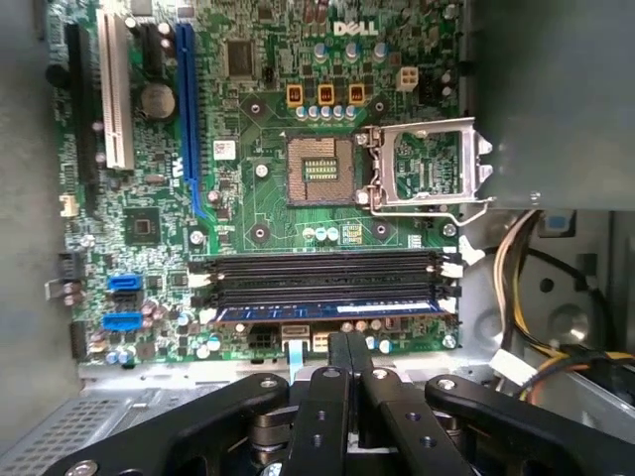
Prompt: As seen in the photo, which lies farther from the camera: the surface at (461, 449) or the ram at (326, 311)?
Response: The ram at (326, 311), it's more distant.

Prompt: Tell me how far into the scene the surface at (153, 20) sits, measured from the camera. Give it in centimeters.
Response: Depth: 22.8 cm.

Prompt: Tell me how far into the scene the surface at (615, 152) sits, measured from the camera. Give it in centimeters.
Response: Roughly 13.2 cm from the viewpoint.

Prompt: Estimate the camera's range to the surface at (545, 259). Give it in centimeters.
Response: Depth: 25.8 cm.

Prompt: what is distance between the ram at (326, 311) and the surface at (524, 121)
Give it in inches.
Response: They're about 5.6 in apart.

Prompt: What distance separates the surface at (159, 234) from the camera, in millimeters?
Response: The depth is 241 mm.

